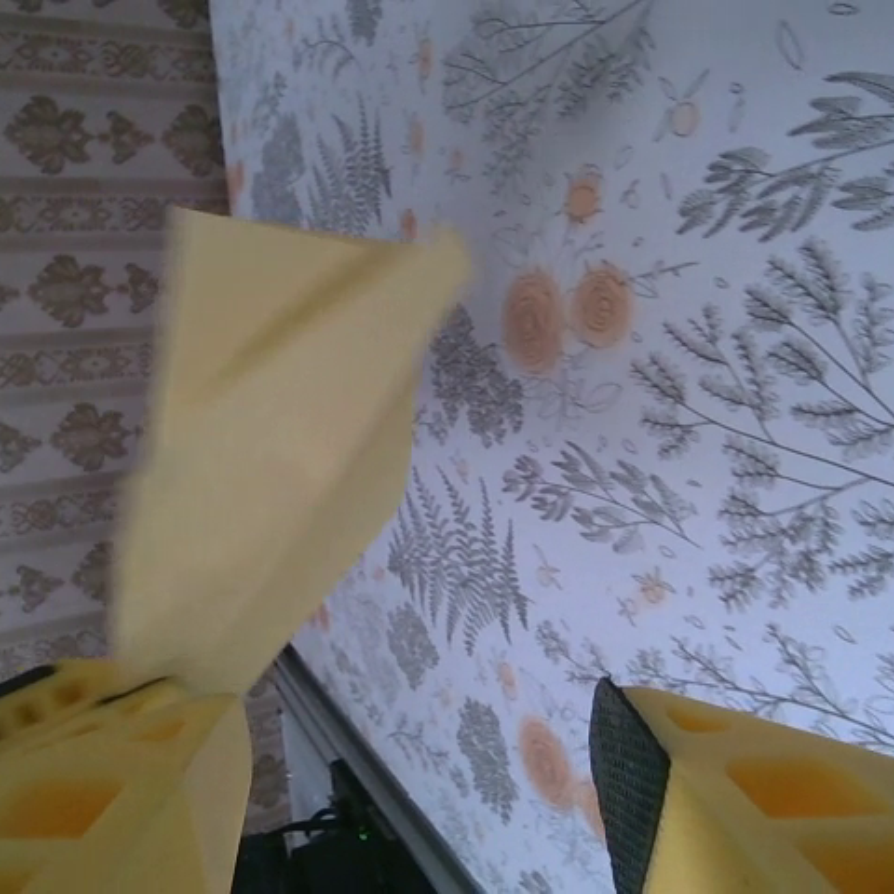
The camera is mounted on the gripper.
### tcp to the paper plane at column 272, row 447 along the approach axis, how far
Looks like 11.0cm.

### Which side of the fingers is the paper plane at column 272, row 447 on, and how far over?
That's 4.0cm to the left.

